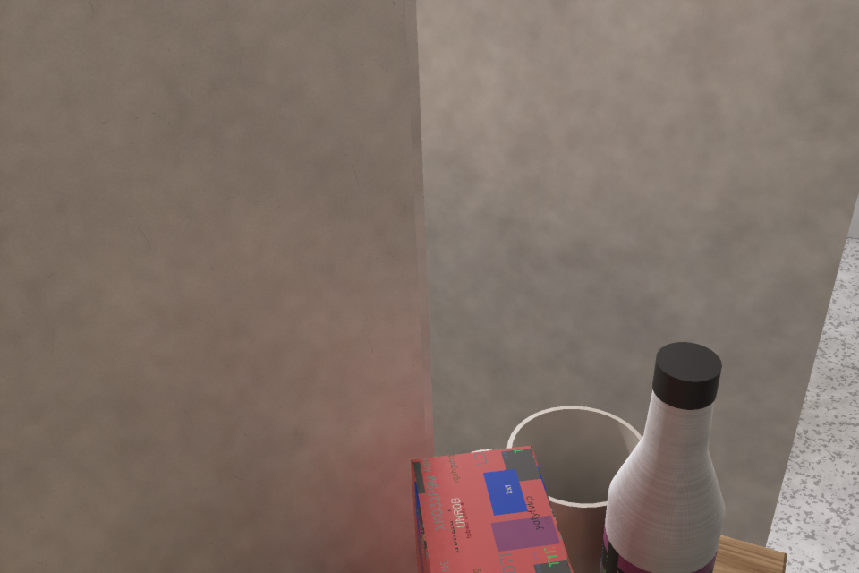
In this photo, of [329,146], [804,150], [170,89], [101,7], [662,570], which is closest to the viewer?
[101,7]

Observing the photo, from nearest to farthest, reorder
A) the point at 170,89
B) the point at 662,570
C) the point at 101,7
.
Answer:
the point at 101,7 < the point at 170,89 < the point at 662,570

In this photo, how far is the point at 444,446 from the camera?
112.3cm

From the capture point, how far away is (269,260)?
0.38 metres

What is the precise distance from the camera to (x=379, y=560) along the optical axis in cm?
51.1

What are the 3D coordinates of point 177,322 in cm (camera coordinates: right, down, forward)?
(-10.4, 1.5, 36.6)

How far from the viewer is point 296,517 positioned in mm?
458

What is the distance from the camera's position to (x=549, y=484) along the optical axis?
630 millimetres

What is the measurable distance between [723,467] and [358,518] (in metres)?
0.60

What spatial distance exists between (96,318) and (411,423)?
184 millimetres

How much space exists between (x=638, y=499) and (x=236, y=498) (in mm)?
199

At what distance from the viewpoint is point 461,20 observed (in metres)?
0.81

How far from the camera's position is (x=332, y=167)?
14.62 inches

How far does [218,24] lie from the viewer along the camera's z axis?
1.043 ft

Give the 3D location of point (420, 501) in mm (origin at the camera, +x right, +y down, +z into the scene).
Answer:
(-4, 96, 396)

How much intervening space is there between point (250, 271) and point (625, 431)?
1.004ft

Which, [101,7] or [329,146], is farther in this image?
[329,146]

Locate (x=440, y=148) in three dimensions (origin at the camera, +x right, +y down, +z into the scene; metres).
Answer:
(0.011, -0.139, 0.894)

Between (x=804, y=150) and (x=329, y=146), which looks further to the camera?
(x=804, y=150)

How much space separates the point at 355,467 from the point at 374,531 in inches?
2.11

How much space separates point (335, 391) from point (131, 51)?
0.19m

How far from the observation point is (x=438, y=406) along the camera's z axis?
1090 mm
